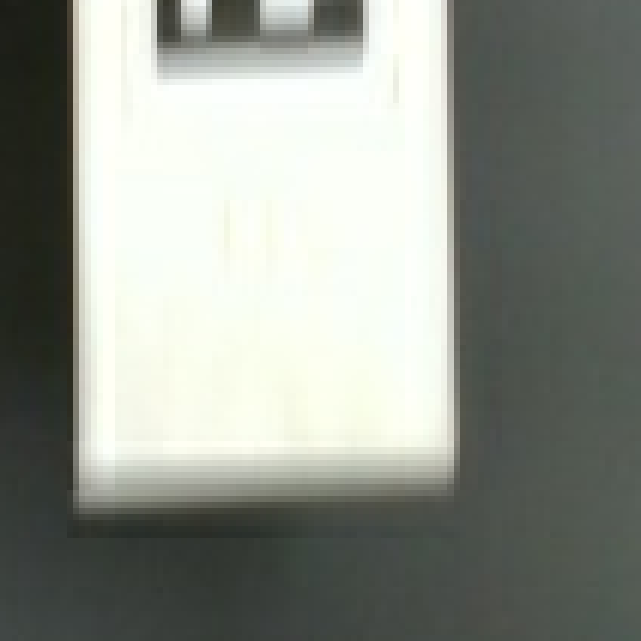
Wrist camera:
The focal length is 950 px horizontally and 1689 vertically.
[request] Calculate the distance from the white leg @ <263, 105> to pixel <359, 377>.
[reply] Straight-line distance, the white leg @ <263, 105> to pixel <359, 377>: 17 mm.
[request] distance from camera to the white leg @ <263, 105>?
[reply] From the viewpoint of this photo, the white leg @ <263, 105> is 87 mm away.
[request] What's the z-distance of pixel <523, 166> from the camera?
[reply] From where the picture was taken, pixel <523, 166> is about 129 mm away.
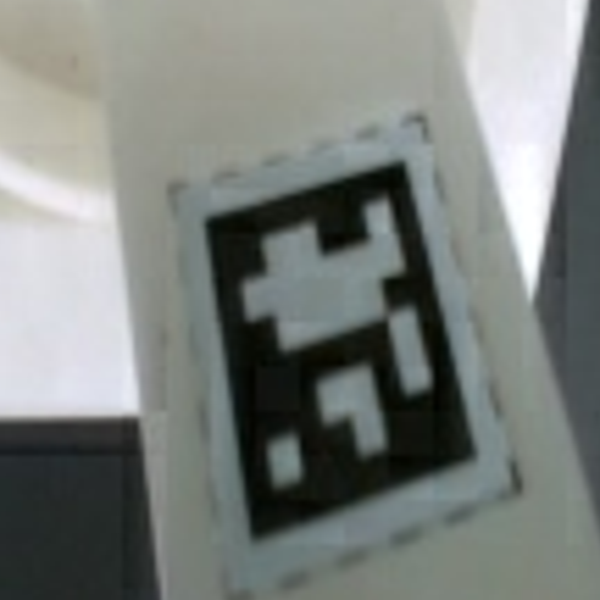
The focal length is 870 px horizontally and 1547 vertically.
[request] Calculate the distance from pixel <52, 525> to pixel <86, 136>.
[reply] Straight-line distance, pixel <52, 525> to pixel <86, 136>: 59 mm.
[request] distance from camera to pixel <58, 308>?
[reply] From the viewpoint of this photo, pixel <58, 308> is 144 mm away.
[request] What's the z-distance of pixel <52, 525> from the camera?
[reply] From where the picture was taken, pixel <52, 525> is about 189 mm away.
